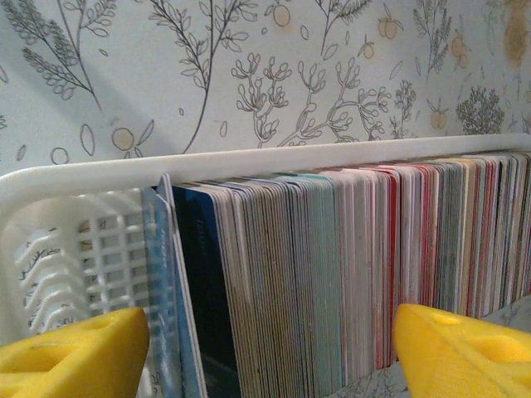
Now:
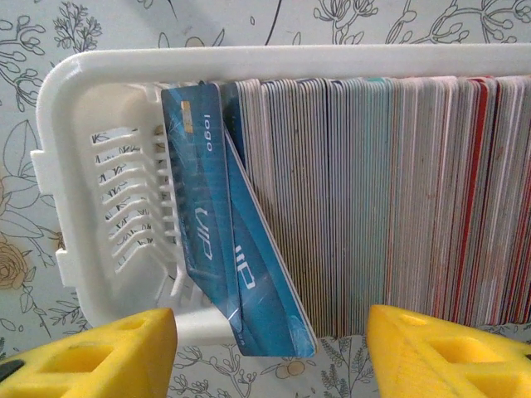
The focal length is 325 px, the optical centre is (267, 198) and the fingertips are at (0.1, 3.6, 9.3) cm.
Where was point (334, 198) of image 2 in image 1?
[300, 282]
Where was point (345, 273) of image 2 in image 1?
[312, 343]
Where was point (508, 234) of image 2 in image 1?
[416, 280]
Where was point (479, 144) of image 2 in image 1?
[394, 220]
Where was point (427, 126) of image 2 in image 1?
[361, 212]
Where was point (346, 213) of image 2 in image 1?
[309, 292]
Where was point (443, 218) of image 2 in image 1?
[377, 279]
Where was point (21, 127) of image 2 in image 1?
out of view
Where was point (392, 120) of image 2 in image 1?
[338, 211]
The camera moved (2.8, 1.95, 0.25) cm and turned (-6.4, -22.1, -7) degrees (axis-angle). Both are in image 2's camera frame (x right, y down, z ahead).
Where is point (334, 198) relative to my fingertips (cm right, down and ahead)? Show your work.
In image 1: (300, 282)
Lens distortion: small
With the camera's turn undone = (300, 282) rotated by (6.4, 22.1, 7) degrees = (426, 263)
Shift in x = 426 − 334 = 92 px
Pixels from centre = 426 − 267 = 159 px
Depth = (focal length × move right − pixels from centre × move ahead) ÷ shift = (325 × 2.8 − 159 × 0.25) ÷ 92 = (910 − 39.75) ÷ 92 = 870.25 ÷ 92 = 9.5 cm
Right of the camera = (x − centre x) × depth ÷ focal length = (334 − 267) × 9.5 ÷ 325 = 2.0 cm
Down from the camera = (y − centre y) × depth ÷ focal length = (198 − 198) × 9.5 ÷ 325 = 0.0 cm
Offset = (right, down, depth) − fingertips = (2.0, 0.0, 9.5) − (0.1, 3.6, 9.3) = (1.9, -3.6, 0.2) cm
If I closed now, would that point be between the fingertips? no
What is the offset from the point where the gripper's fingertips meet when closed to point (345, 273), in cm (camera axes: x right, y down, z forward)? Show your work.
In image 1: (312, 343)
Lens distortion: small
With the camera's turn undone = (312, 343) rotated by (6.4, 22.1, 7) degrees = (430, 329)
Shift in x = 430 − 345 = 85 px
Pixels from centre = 430 − 267 = 163 px
Depth = (focal length × move right − pixels from centre × move ahead) ÷ shift = (325 × 2.8 − 163 × 0.25) ÷ 85 = (910 − 40.75) ÷ 85 = 869.25 ÷ 85 = 10.2 cm
Right of the camera = (x − centre x) × depth ÷ focal length = (345 − 267) × 10.2 ÷ 325 = 2.4 cm
Down from the camera = (y − centre y) × depth ÷ focal length = (273 − 198) × 10.2 ÷ 325 = 2.4 cm
Offset = (right, down, depth) − fingertips = (2.4, 2.4, 10.2) − (0.1, 3.6, 9.3) = (2.3, -1.2, 0.9) cm
If I closed now, would that point be between the fingertips? maybe
